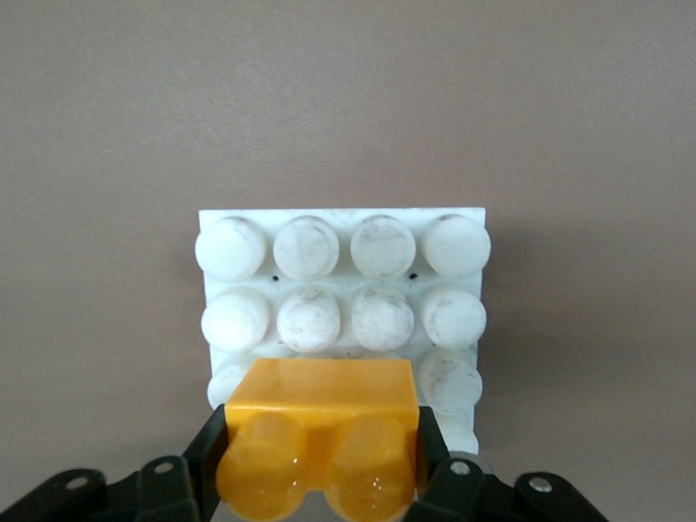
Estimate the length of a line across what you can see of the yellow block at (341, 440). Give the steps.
Actual span ~ 5.6 cm
Endpoints: (230, 439), (415, 441)
Apparent span = sqrt((415 - 230)**2 + (441 - 439)**2) = 185 px
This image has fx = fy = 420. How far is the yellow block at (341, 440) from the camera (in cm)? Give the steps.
Distance = focal length * actual span / apparent span = 420 * 5.6 / 185 = 12.7 cm
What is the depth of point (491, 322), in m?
0.207
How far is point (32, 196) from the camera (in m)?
0.186
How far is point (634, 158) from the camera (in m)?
0.192
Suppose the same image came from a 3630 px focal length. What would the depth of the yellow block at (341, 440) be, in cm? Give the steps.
Distance = focal length * actual span / apparent span = 3630 * 5.6 / 185 = 109.9 cm
